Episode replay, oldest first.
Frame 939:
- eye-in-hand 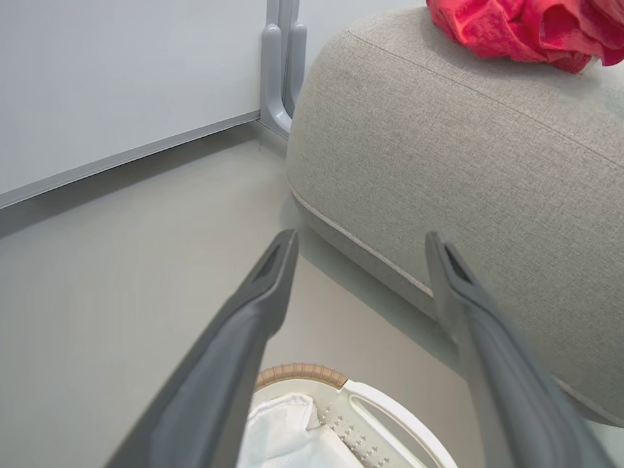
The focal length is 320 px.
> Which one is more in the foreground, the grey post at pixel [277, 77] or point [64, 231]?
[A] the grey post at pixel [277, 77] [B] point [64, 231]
[B]
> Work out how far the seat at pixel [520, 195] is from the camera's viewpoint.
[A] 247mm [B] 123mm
[A]
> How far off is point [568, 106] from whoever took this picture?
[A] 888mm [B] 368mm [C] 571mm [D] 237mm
[D]
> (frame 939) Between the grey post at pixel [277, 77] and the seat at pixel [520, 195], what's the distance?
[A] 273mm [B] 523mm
[B]
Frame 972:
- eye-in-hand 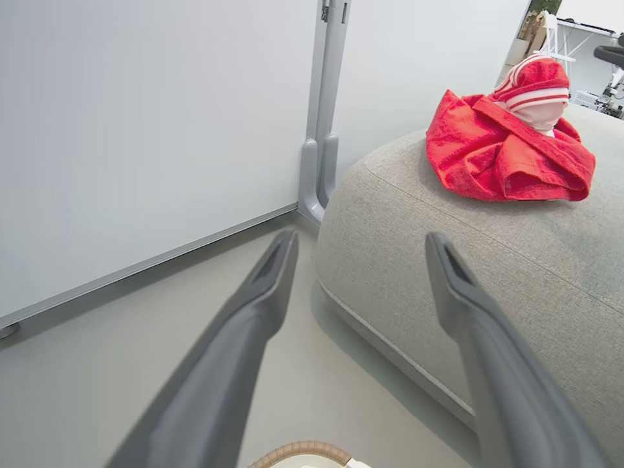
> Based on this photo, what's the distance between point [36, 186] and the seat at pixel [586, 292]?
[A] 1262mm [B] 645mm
[B]
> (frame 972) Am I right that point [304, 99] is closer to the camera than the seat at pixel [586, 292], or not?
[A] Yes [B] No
[B]
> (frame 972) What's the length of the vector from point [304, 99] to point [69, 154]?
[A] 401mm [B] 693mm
[A]
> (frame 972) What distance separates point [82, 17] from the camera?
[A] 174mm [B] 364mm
[B]
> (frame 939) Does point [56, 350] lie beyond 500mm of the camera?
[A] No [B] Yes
[A]
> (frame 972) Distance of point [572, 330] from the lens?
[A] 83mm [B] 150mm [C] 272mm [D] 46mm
[C]
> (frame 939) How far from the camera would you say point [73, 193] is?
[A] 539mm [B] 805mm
[A]
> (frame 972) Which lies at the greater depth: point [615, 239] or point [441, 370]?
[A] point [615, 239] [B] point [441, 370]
[B]
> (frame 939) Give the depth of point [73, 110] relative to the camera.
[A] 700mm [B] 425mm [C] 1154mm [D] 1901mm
[B]
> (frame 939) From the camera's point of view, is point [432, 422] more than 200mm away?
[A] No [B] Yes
[B]
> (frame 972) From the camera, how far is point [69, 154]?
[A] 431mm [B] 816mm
[A]
